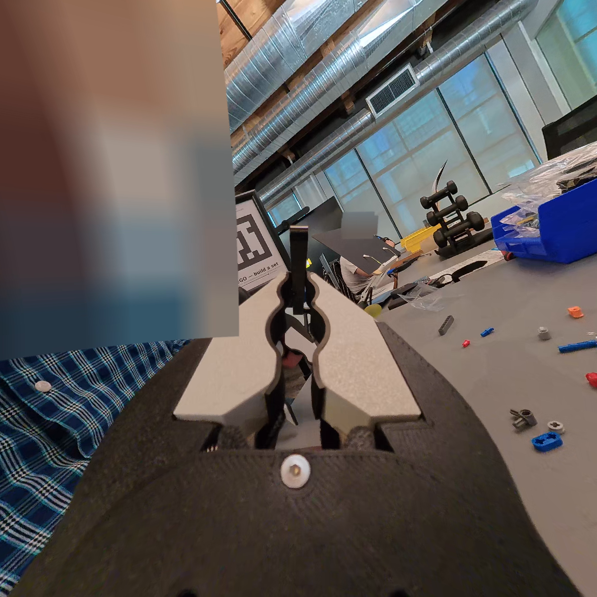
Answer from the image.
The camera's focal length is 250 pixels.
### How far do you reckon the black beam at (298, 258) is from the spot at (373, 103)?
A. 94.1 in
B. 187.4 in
B

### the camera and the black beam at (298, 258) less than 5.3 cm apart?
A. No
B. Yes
A

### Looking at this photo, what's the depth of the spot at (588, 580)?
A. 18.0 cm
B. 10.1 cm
B

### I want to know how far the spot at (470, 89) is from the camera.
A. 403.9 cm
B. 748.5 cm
A

